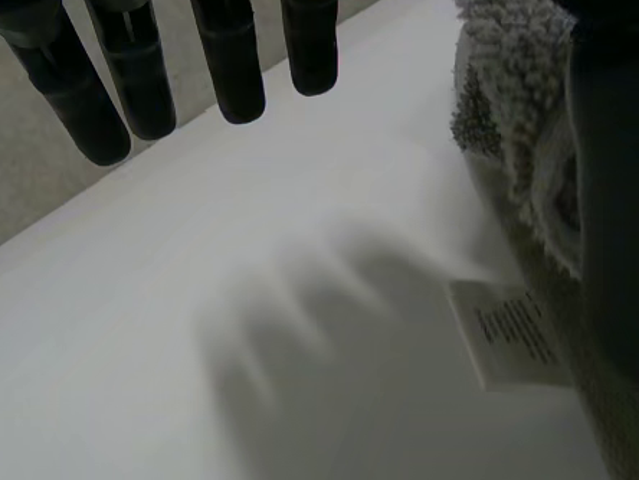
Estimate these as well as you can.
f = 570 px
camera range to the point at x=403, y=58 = 443 mm
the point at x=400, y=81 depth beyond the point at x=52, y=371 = 93 mm
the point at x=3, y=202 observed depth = 650 mm
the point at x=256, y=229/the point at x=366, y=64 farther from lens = the point at x=366, y=64
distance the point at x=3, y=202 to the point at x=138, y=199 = 252 mm
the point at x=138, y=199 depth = 503 mm
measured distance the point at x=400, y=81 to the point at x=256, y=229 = 160 mm
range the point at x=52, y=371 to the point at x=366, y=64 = 340 mm
